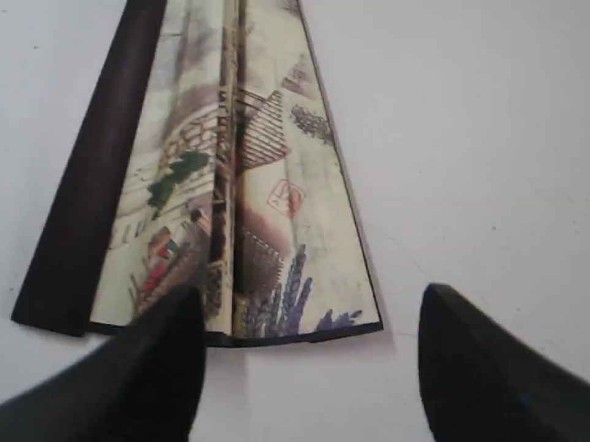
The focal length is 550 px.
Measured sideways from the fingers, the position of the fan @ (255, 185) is 2.2cm left.
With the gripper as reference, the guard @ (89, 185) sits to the left.
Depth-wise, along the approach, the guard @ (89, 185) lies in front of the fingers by 13.0cm.
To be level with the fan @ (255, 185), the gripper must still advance 13.7cm.
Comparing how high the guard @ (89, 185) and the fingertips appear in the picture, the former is higher.
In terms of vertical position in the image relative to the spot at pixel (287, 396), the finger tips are further up.
